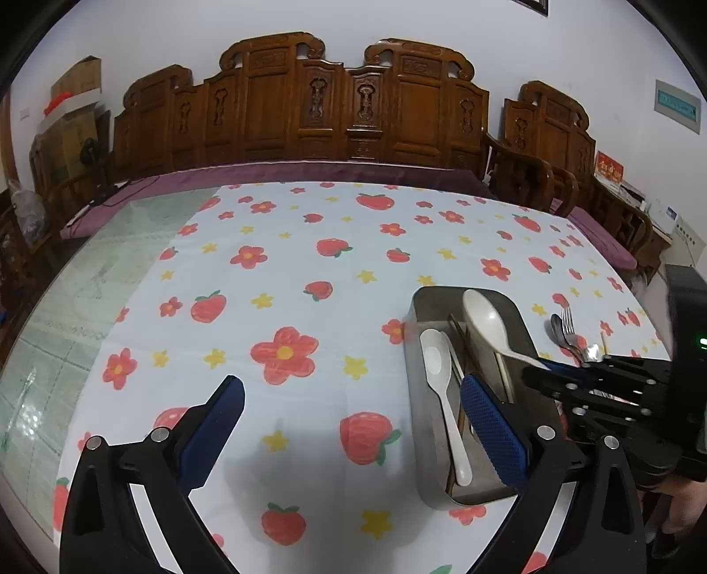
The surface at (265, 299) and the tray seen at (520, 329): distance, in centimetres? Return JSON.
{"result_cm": 29.4}
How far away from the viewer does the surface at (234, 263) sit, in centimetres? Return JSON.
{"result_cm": 37.0}
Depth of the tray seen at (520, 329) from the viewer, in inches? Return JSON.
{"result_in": 9.6}
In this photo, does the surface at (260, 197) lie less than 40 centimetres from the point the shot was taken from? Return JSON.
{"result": false}
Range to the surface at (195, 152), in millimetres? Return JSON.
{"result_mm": 1069}
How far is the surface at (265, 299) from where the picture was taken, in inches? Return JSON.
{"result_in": 12.7}
